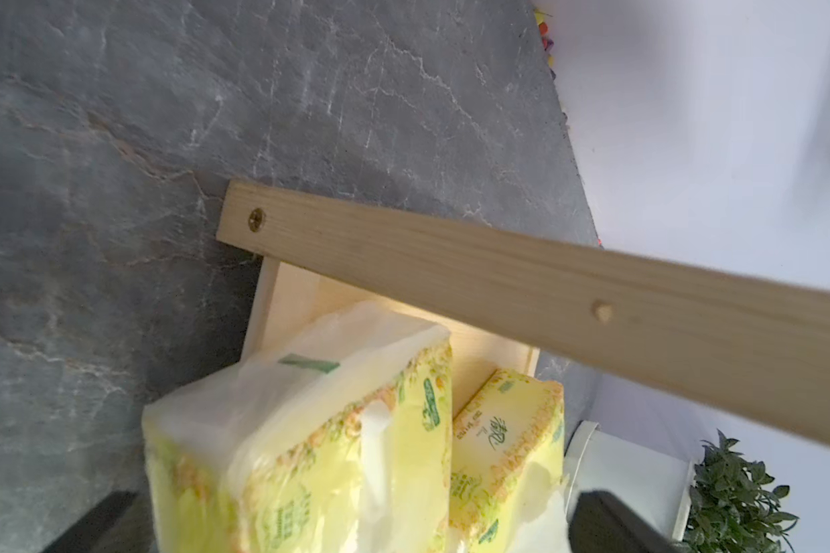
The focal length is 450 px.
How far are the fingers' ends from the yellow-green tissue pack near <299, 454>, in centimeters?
2.3 cm

